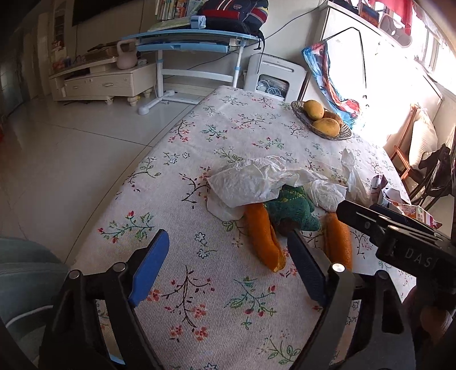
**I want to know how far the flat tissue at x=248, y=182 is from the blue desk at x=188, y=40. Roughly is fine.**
38 inches

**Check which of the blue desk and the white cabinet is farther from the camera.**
The white cabinet

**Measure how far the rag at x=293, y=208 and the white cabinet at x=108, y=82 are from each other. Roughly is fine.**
59 inches

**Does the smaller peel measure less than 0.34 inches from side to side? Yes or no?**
No

